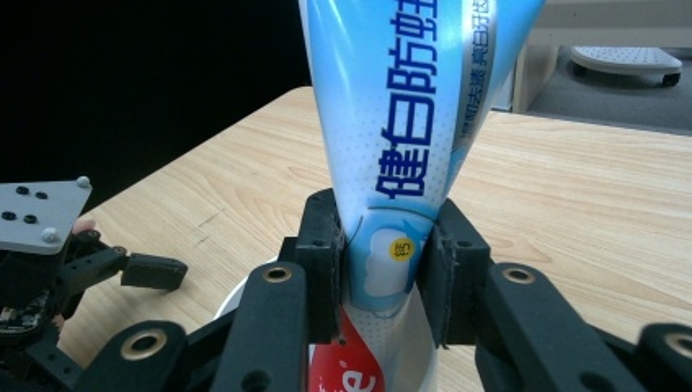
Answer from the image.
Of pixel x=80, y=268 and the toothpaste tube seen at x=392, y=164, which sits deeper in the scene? I'd go with pixel x=80, y=268.
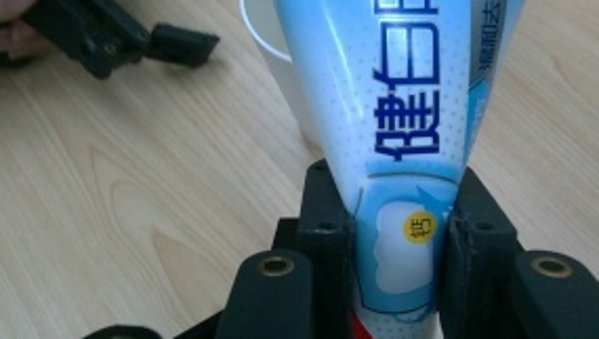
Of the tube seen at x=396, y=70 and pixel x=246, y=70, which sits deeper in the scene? I'd go with pixel x=246, y=70.
